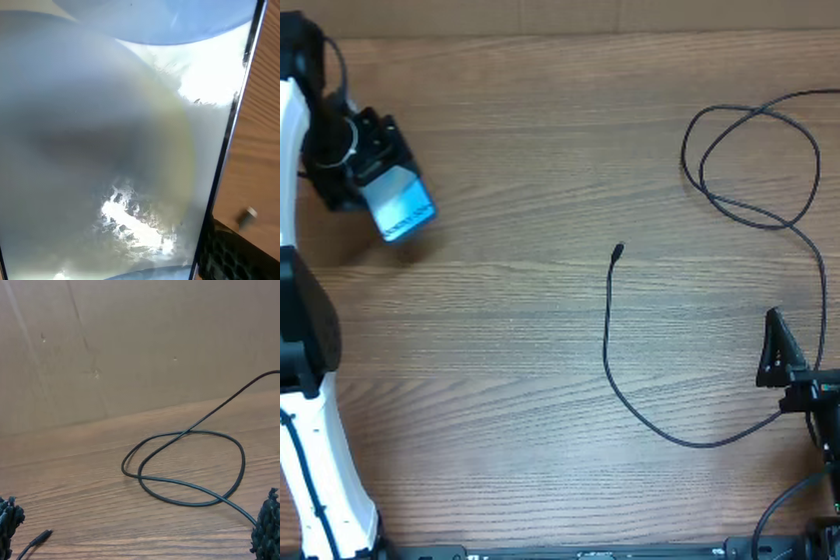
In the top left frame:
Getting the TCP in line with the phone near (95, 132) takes 0.00 m to the left and 0.04 m up.
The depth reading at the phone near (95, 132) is 0.07 m.
